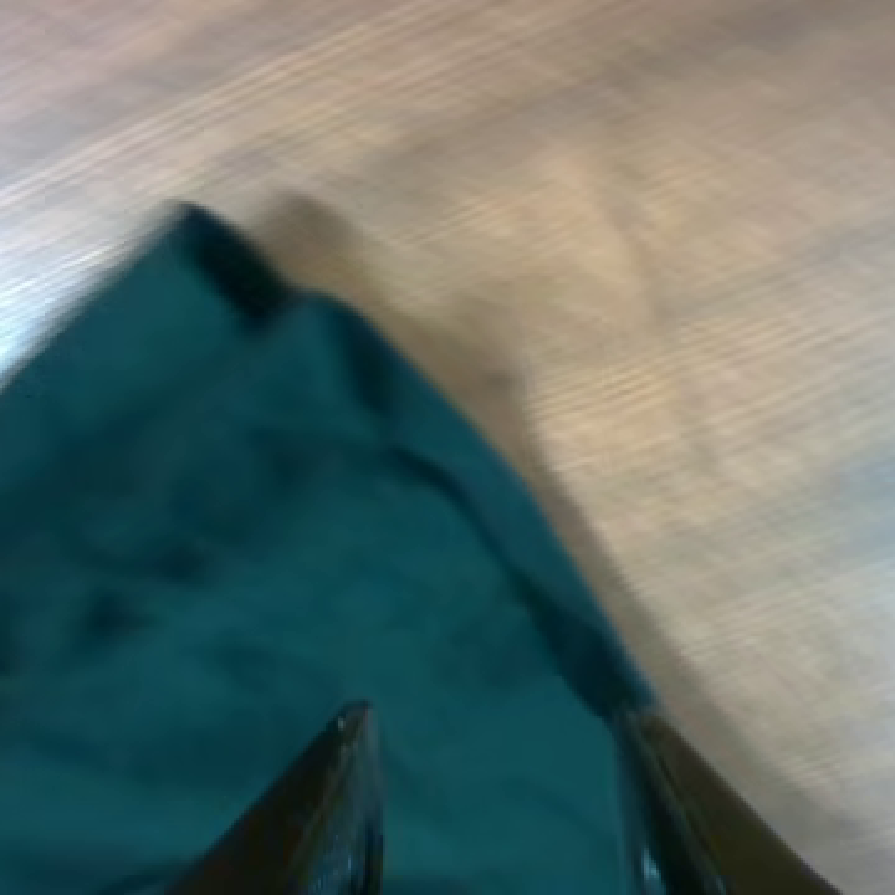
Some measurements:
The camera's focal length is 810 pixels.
Q: Would you say the cloth located at (220, 543) is left or right of the gripper? Tell me briefly.
A: Left, no doubt.
Q: Moving forward 5 centimeters along where it's aimed, does the hand stay short of the cloth located at (220, 543)? (yes/no)
A: Yes.
